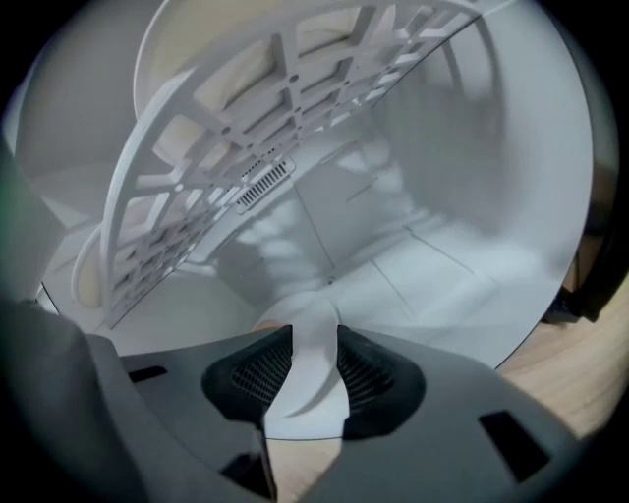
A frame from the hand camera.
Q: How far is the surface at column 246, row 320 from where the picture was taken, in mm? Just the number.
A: 259
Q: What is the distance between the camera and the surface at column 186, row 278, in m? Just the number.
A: 0.194
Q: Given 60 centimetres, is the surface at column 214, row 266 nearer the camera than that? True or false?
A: true
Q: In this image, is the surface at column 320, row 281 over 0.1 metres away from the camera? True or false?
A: true
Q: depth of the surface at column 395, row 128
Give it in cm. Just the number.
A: 12.7
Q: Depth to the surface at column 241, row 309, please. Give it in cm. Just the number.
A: 25.8
